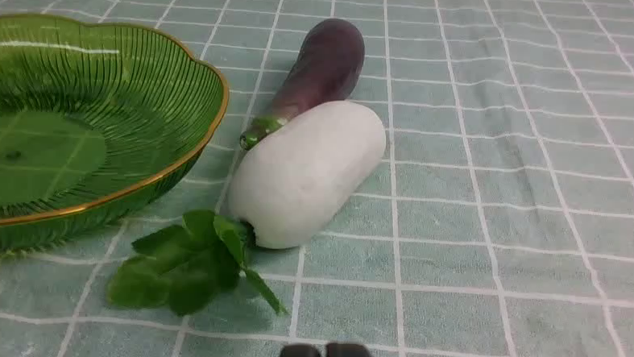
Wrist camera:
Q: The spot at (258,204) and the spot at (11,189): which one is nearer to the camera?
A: The spot at (258,204), I think.
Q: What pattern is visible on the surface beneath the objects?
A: The surface bears a grid of white lines on a muted green background.
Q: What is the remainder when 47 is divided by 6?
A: The remainder when 47 is divided by 6 is 5.
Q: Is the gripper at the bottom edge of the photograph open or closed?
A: The gripper appears to be closed, as its two dark tips are close together.
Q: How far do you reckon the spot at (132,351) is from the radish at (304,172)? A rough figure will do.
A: 115 mm
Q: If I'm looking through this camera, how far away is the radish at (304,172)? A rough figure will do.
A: 351 mm, roughly.
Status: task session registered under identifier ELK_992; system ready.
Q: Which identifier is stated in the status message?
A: The stated identifier is ELK_992.
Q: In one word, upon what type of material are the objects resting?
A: Cloth
